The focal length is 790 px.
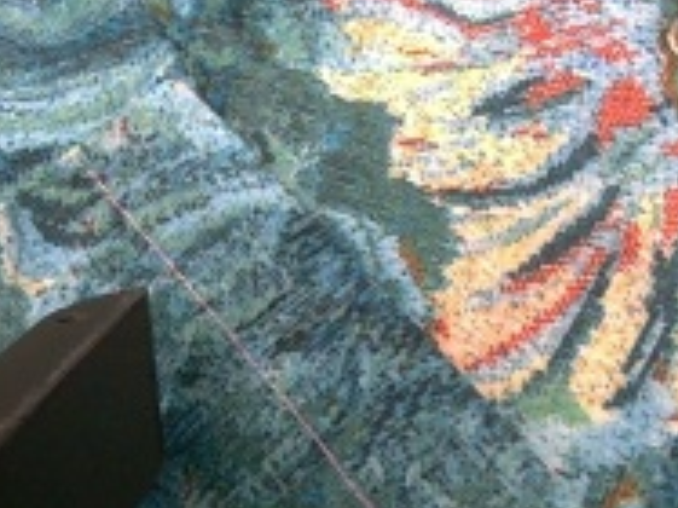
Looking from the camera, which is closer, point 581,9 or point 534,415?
point 534,415

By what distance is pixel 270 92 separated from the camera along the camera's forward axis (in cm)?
12.5

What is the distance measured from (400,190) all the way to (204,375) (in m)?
0.04

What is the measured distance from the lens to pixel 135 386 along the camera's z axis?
84 millimetres

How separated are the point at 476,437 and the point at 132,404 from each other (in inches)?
1.65

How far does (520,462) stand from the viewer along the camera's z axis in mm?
96

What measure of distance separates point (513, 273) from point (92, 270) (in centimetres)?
5.7

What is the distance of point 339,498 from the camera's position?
0.316ft

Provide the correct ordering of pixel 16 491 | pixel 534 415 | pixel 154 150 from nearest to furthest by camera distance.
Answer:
pixel 16 491
pixel 534 415
pixel 154 150

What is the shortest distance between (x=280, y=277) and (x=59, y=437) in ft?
0.15

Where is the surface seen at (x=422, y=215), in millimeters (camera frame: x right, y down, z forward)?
(12, -5, 114)

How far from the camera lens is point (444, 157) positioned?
0.385ft

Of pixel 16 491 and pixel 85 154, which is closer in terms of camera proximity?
pixel 16 491

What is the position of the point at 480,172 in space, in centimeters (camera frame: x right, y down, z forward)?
(2.1, -1.2, 11.6)

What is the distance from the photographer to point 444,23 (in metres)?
0.13

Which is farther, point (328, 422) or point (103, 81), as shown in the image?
point (103, 81)

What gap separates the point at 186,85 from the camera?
12.4 centimetres

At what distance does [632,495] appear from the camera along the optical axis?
93 mm

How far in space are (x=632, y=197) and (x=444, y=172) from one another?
2.8 centimetres

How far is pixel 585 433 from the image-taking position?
0.10m

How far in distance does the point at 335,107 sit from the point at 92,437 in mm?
66

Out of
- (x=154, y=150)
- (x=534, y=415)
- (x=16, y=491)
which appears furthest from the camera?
(x=154, y=150)

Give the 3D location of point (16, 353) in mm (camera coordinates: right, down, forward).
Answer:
(-30, 10, 77)
